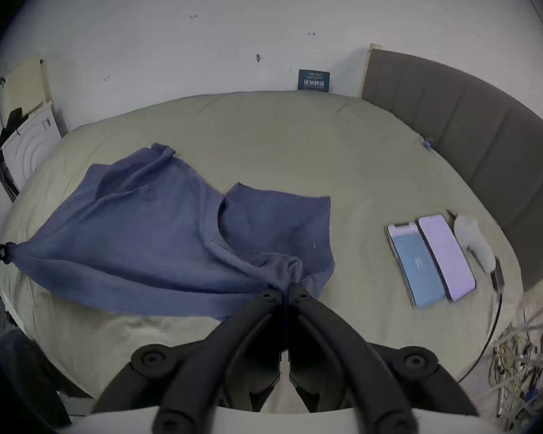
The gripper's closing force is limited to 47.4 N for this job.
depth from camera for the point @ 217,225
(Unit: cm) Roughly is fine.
24 cm

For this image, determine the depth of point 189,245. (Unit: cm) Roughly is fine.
22 cm

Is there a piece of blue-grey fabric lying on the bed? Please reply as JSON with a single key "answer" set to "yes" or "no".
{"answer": "yes"}

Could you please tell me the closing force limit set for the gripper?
47.4 N

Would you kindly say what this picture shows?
It shows a black gripper over a pale beige bed with a crumpled blue-grey cloth and two phones lying on it.

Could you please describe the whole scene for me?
A black gripper reaches over a bed covered in a pale beige sheet, where a blue-grey piece of fabric lies crumpled. Two phones rest side by side on the right near a white object and a dark cable, and a grey padded headboard stands behind them. A pale wall runs along the back, with a small dark box at the far edge of the bed.

